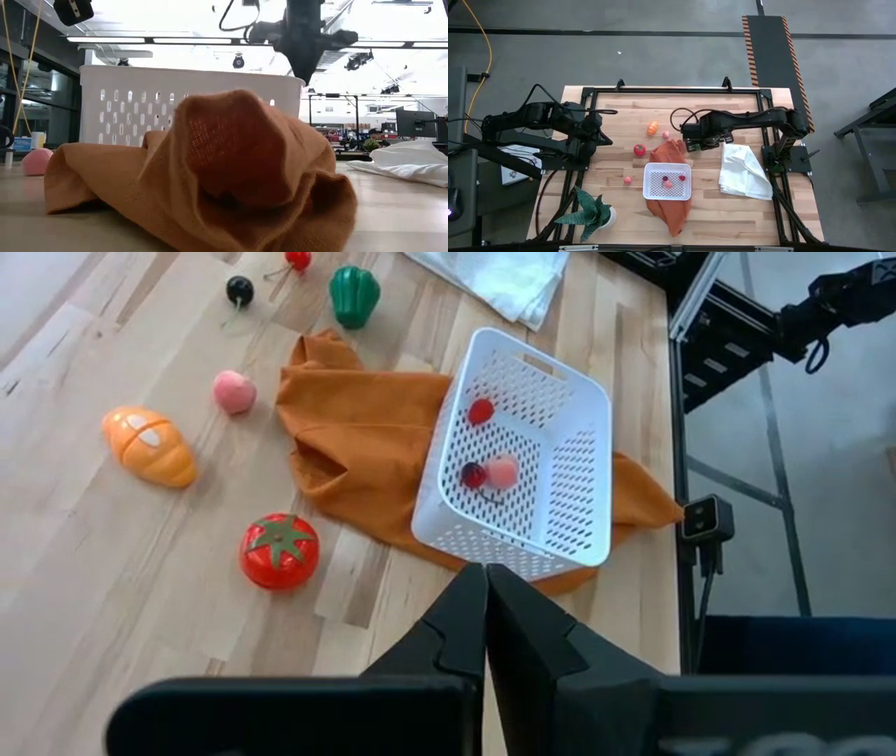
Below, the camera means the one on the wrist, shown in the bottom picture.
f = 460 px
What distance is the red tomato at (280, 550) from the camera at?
30.7 cm
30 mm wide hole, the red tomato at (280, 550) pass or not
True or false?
false
